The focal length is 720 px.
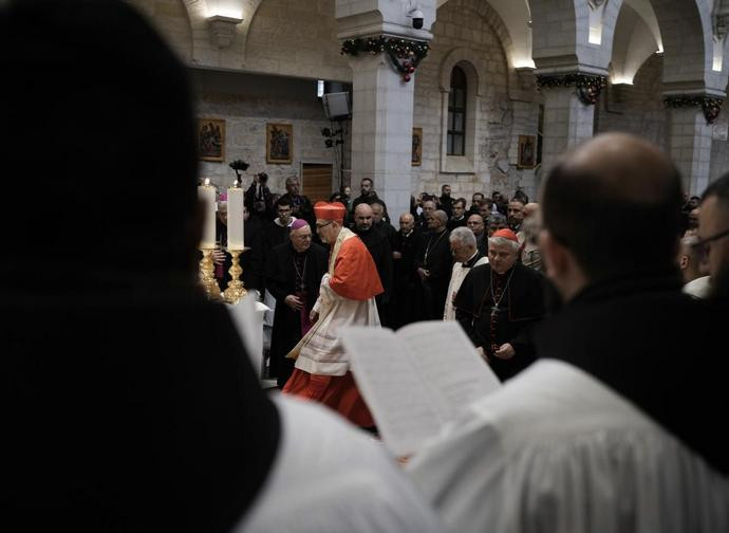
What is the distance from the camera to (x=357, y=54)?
9.80 metres

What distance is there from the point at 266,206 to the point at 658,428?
844cm

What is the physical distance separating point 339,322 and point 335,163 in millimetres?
9881

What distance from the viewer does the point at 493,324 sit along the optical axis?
14.8 feet

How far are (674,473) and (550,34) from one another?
12.5 meters

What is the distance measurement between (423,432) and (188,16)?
12.3m

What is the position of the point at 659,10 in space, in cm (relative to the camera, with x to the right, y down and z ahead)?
(624, -541, 1528)

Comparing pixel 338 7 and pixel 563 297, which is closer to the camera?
pixel 563 297

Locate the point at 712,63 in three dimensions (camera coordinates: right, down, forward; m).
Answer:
(7.44, -4.32, 15.46)

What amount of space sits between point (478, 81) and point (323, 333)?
1253 centimetres

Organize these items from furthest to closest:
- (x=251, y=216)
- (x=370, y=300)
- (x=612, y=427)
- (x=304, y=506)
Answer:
(x=251, y=216), (x=370, y=300), (x=612, y=427), (x=304, y=506)

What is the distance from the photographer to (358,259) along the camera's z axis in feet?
18.1

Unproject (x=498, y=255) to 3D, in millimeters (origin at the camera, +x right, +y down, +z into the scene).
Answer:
(836, -69, 4527)

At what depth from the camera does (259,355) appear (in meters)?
3.36

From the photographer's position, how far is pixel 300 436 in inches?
31.0

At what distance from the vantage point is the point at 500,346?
14.7ft

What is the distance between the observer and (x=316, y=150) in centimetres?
1475

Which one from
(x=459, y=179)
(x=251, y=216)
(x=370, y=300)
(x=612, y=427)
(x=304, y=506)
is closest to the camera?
(x=304, y=506)

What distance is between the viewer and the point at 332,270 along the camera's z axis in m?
5.59

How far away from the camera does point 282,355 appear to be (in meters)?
6.33

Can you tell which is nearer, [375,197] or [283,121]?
[375,197]

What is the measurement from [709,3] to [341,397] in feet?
44.6

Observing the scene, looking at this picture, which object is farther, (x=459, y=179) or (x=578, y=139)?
(x=459, y=179)
